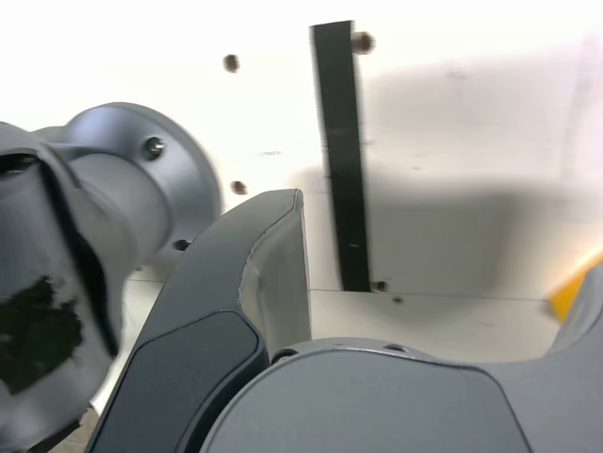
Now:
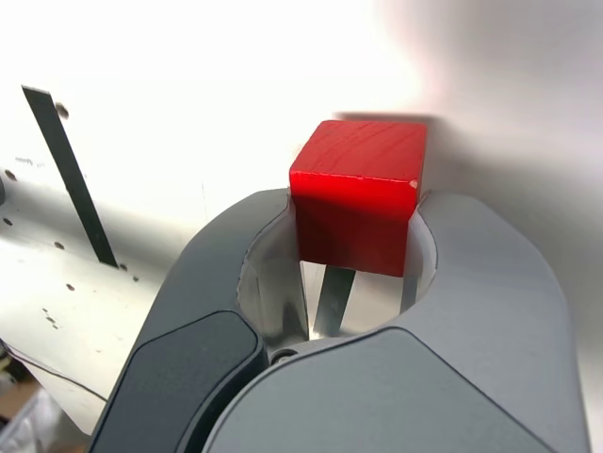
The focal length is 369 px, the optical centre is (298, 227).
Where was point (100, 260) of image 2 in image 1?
[342, 286]
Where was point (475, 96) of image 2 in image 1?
out of view
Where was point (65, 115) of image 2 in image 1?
[365, 49]
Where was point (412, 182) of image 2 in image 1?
out of view
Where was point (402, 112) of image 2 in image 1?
out of view
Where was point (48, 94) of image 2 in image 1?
[348, 23]
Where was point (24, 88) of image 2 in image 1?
[314, 27]
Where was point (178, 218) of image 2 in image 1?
[514, 162]
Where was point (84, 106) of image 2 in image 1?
[406, 17]
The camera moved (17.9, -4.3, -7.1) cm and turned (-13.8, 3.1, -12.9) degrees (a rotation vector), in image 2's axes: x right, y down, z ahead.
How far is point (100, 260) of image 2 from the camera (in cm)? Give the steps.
In image 1: (342, 286)
Lens distortion: small
With the camera's turn undone = (342, 286) rotated by (13.8, -3.1, 12.9) degrees = (317, 203)
Disparity in x = 317 - 100 = 217 px
Pixels from centre = 317 - 298 = 19 px
Depth = (focal length * move right - pixels from centre * move ahead) / disparity = (369 * 17.9 - 19 * (-7.1)) / 217 = (6605.1 - (-134.9)) / 217 = 6740 / 217 = 31.1 cm
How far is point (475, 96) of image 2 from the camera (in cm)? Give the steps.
In image 1: out of view, so can't triangulate
Depth ~ 13.7 cm
